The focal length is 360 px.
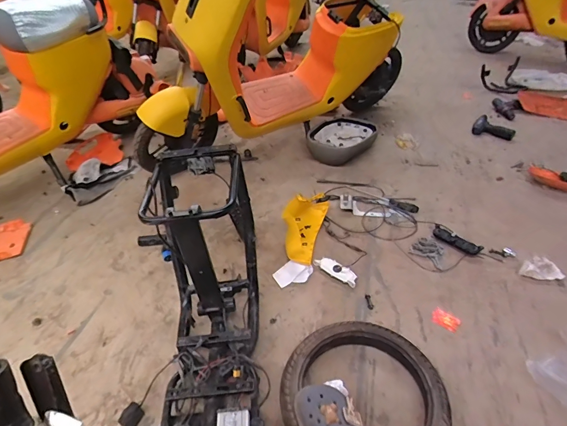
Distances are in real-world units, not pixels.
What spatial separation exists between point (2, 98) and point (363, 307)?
7.403 feet

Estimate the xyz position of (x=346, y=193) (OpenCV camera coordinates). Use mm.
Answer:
(262, -81, 1487)

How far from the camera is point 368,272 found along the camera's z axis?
1.146 metres

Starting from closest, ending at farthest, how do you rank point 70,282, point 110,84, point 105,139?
point 70,282, point 110,84, point 105,139

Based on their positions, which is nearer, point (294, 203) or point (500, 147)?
point (294, 203)

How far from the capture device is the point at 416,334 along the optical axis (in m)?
0.977

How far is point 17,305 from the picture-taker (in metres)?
1.101

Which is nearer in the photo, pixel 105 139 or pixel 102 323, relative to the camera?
pixel 102 323

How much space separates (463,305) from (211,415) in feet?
2.560

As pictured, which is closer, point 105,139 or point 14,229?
point 14,229

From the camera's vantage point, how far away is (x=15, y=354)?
97.9 cm

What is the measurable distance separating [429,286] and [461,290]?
9.1 centimetres

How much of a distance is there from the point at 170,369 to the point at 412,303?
0.716 meters

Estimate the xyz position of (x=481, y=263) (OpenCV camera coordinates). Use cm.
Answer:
(66.1, 16.7, 119.7)

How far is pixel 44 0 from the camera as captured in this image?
1325 millimetres

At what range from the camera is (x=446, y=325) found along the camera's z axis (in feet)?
3.298

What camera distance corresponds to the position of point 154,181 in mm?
890

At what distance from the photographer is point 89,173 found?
160.2 cm

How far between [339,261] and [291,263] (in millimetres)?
159

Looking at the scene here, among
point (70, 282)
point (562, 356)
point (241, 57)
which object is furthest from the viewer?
point (241, 57)

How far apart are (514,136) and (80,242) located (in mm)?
2260

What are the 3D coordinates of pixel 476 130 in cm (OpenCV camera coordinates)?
(108.6, -46.1, 202.1)

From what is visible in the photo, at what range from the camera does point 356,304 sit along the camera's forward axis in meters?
1.065
